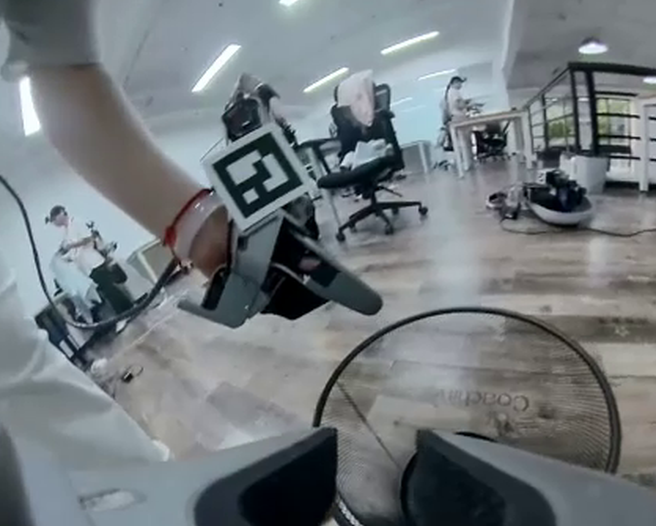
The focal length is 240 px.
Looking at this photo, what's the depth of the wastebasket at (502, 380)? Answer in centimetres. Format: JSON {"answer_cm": 35.4}
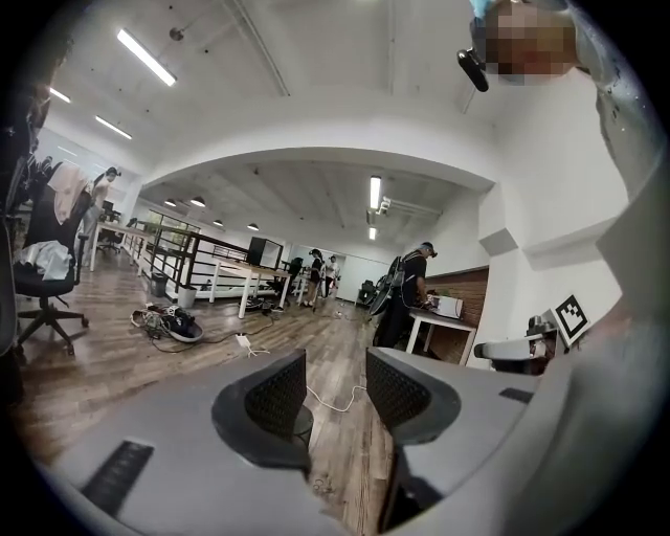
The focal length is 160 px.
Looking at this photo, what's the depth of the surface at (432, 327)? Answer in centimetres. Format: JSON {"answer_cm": 253.0}
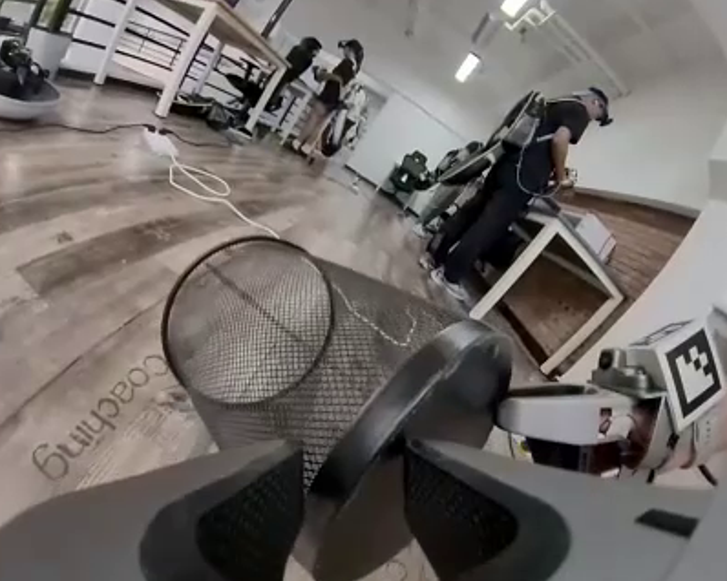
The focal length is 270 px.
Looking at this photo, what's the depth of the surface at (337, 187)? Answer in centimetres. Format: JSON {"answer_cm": 273.3}
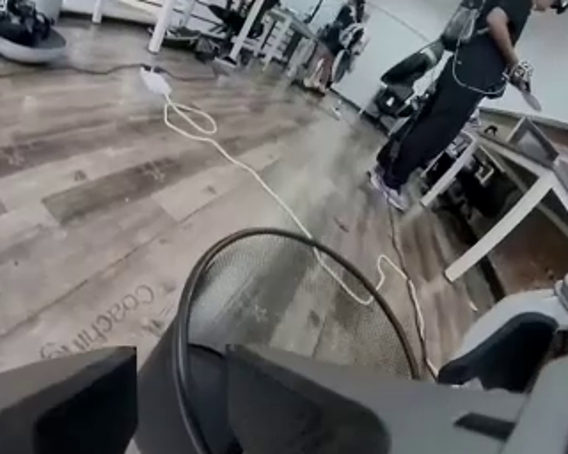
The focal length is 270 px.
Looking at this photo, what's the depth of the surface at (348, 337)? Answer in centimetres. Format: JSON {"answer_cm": 67.1}
